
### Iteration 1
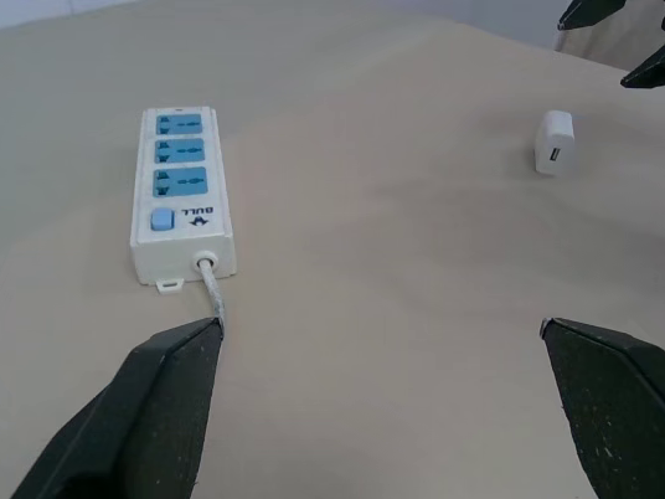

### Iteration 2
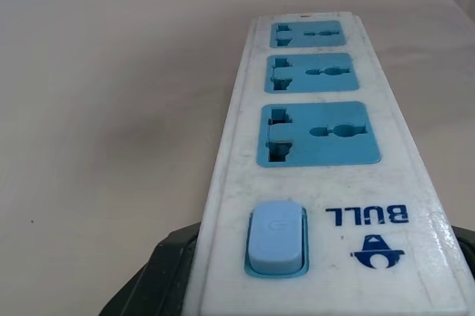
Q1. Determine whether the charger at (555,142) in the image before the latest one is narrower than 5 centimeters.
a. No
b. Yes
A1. b. Yes

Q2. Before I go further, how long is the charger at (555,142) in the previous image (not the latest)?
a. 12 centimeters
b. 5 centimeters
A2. b. 5 centimeters

